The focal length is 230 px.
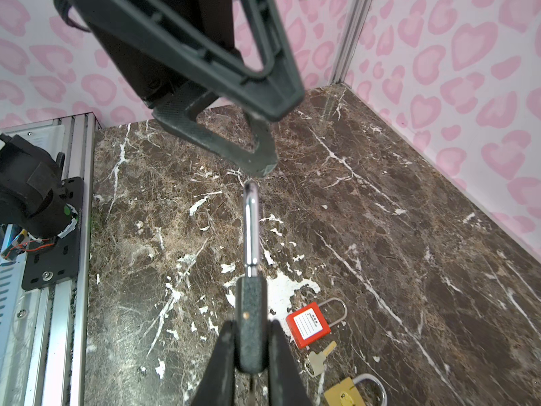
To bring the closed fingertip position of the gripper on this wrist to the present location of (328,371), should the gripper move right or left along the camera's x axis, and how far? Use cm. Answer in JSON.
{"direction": "right", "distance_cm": 8.2}

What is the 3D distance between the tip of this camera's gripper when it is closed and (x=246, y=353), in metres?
0.022

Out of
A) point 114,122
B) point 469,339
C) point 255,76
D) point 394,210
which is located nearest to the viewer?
point 255,76

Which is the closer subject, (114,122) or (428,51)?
(428,51)

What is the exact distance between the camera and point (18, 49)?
40.7cm

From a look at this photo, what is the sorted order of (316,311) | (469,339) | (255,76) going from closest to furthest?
1. (255,76)
2. (316,311)
3. (469,339)

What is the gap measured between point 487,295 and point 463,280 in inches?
1.28

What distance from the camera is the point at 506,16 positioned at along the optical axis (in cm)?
42.2

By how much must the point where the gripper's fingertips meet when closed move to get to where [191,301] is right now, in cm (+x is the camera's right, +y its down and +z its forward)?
(-10.7, 8.3, 22.8)

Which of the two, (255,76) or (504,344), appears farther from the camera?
(504,344)

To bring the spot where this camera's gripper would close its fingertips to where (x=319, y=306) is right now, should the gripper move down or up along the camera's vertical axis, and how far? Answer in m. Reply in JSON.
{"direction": "down", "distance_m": 0.090}

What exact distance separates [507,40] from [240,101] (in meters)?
0.585

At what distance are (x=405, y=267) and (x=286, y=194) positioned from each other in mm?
230

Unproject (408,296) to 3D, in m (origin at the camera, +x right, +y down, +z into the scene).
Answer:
(0.208, 0.132, 0.367)

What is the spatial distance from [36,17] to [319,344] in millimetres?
723

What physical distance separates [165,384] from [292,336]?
0.168 metres

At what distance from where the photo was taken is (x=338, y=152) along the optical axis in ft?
1.776

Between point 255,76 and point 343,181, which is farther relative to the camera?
point 343,181

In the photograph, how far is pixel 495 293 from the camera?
38.7 centimetres

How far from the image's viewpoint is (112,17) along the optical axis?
0.067m

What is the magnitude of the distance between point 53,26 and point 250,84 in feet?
2.001

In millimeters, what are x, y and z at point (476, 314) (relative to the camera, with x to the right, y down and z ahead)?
(299, 153, 364)

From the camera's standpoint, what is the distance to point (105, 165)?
447 mm

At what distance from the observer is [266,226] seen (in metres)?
0.407

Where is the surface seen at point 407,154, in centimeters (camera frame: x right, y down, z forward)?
(31.4, -10.5, 56.0)

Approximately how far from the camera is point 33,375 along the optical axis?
0.250 meters

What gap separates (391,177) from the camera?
0.512 m
